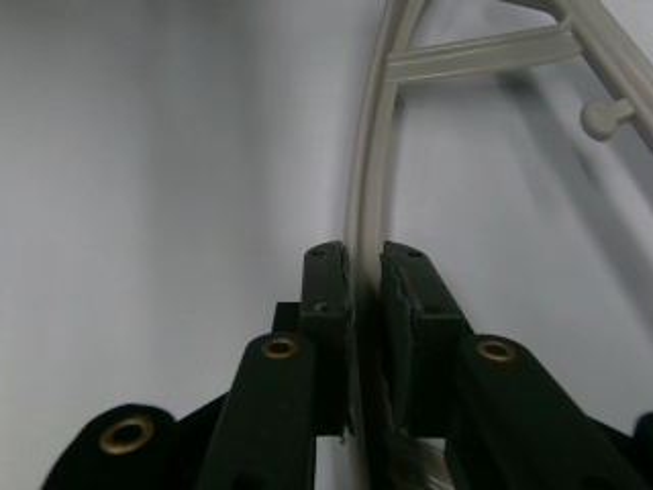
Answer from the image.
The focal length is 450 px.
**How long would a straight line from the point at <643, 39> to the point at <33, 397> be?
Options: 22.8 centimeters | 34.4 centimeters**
22.8 centimeters

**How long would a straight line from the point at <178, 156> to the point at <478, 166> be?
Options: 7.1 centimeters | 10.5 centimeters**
10.5 centimeters

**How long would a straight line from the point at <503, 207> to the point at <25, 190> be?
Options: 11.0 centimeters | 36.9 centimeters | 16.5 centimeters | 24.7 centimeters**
16.5 centimeters

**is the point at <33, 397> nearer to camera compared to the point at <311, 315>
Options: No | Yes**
No

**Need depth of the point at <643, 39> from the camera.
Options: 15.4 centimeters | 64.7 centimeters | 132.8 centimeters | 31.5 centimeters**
15.4 centimeters

